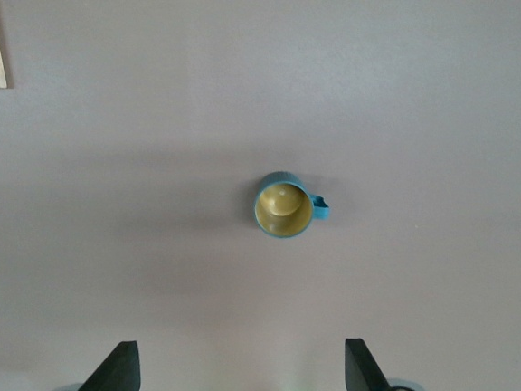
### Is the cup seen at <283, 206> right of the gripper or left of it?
Right

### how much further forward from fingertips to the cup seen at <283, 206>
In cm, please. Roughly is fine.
41 cm

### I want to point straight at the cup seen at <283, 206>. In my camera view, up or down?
Up

